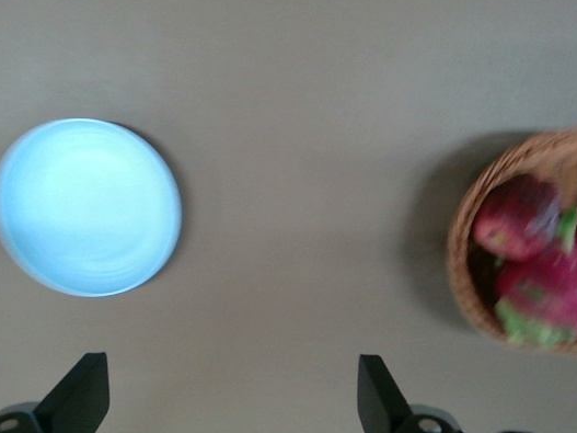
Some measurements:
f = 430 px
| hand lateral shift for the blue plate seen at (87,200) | 18 centimeters to the left |
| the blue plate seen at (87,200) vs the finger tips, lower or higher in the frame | higher |
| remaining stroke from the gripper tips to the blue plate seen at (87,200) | 32 centimeters |
